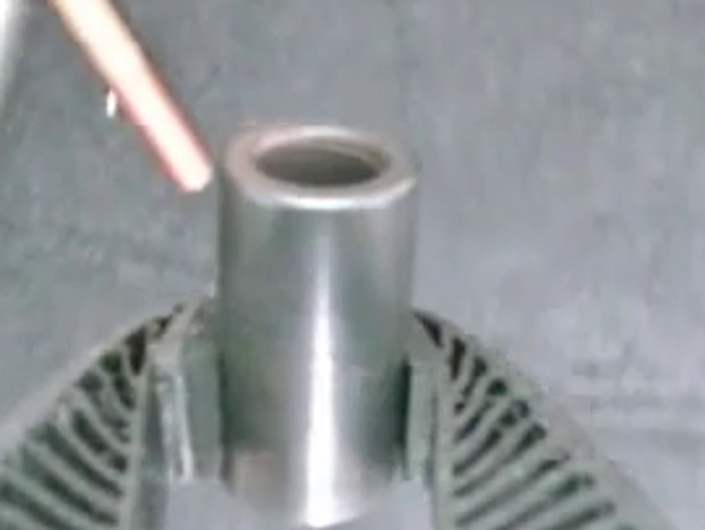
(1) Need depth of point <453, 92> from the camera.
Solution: Roughly 24.1 cm.
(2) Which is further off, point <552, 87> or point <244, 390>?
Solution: Point <552, 87>.
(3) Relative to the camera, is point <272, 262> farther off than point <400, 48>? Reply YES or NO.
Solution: NO.
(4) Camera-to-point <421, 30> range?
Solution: Roughly 23.8 cm.
